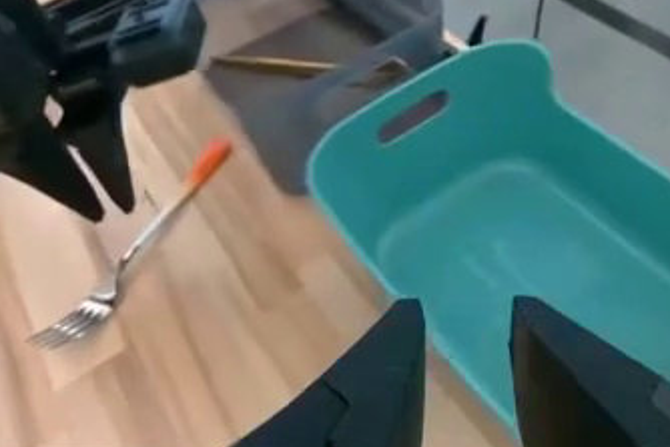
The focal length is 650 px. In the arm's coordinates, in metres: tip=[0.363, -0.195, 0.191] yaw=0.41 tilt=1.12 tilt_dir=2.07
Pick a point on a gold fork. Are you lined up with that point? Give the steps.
Gold fork: pixel (279, 61)
Going straight down, the gripper lands: below the picture
Gap right in the picture: about -0.139 m
Gap up in the picture: about 0.349 m
Picture right, in the arm's axes = (cos(yaw), sin(yaw)) = (cos(0.41), sin(0.41)) = (0.917, 0.399)
Picture up, in the arm's axes = (-sin(yaw), cos(yaw)) = (-0.399, 0.917)
Move = gap right * picture right + gap up * picture up = -0.139 * (0.917, 0.399) + 0.349 * (-0.399, 0.917) = (-0.267, 0.265) m
Target = tip + move = (0.363, -0.195) + (-0.267, 0.265) = (0.096, 0.070) m
Length of the move = sqrt((-0.267)^2 + 0.265^2) = 0.376 m
Lined up (within 0.02 m)? 0.376 >= 0.02, so no
